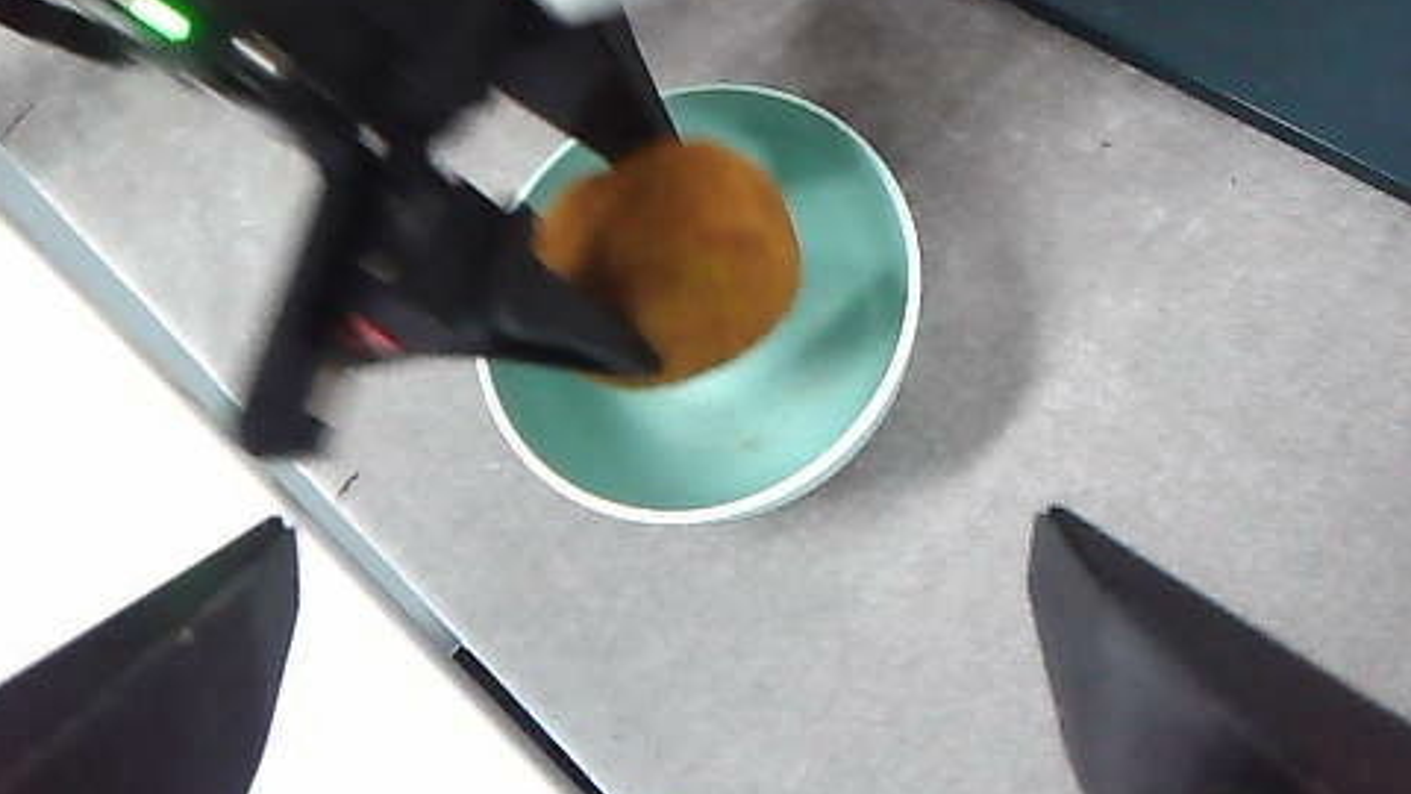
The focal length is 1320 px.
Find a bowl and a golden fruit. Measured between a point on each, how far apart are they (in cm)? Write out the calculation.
Bowl: at (836, 372), depth ≈ 36.5 cm
Golden fruit: at (665, 257), depth ≈ 29.0 cm
Difference across the image ≈ 5.7 cm
Depth difference = 36.5 - 29.0 = 7.5 cm
Total distance = √(difference across the image² + depth difference²) = √(5.7² + 7.5²) = 9.4 cm
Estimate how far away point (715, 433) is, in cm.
37.4
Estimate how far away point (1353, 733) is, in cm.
8.2
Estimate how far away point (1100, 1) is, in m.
0.389
